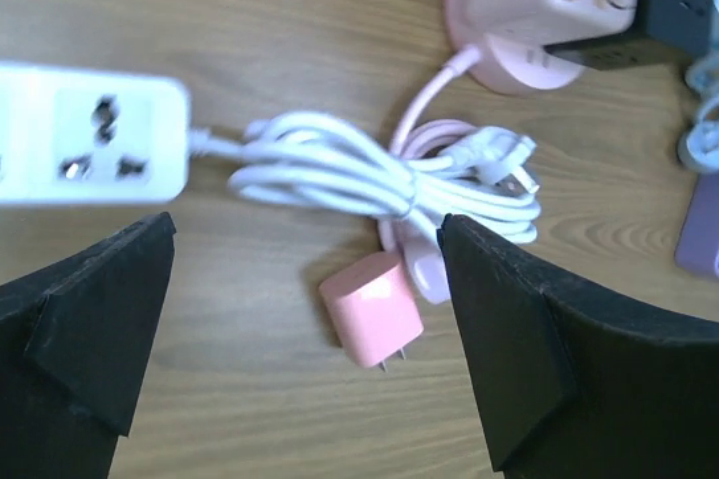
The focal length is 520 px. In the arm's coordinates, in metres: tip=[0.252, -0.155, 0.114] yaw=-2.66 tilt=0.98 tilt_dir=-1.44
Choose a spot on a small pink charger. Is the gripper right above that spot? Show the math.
Small pink charger: pixel (371, 310)
Spot straight below the gripper: (214, 204)
Gap right in the picture ≈ 0.071 m
Gap up in the picture ≈ -0.053 m
Picture right, in the arm's axes = (cos(yaw), sin(yaw)) = (cos(-2.66), sin(-2.66)) = (-0.886, -0.463)
Picture up, in the arm's axes = (-sin(yaw), cos(yaw)) = (0.463, -0.886)
Move = gap right × picture right + gap up × picture up = 0.071 × (-0.886, -0.463) + (-0.053) × (0.463, -0.886) = (-0.087, 0.014) m
Target = tip + move = (0.252, -0.155) + (-0.087, 0.014) = (0.165, -0.141) m
Distance to move = √((-0.087)² + 0.014²) = 0.088 m
Lined up (within 0.02 m)? 0.088 ≥ 0.02, so no
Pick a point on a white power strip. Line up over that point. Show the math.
White power strip: pixel (33, 129)
Spot straight below the gripper: (214, 204)
Gap right in the picture ≈ -0.073 m
Gap up in the picture ≈ 0.031 m
Picture right, in the arm's axes = (cos(yaw), sin(yaw)) = (cos(-2.66), sin(-2.66)) = (-0.886, -0.463)
Picture up, in the arm's axes = (-sin(yaw), cos(yaw)) = (0.463, -0.886)
Move = gap right × picture right + gap up × picture up = -0.073 × (-0.886, -0.463) + 0.031 × (0.463, -0.886) = (0.079, 0.006) m
Target = tip + move = (0.252, -0.155) + (0.079, 0.006) = (0.331, -0.149) m
Distance to move = √(0.079² + 0.006²) = 0.079 m
Lined up already (within 0.02 m)? 0.079 ≥ 0.02, so no
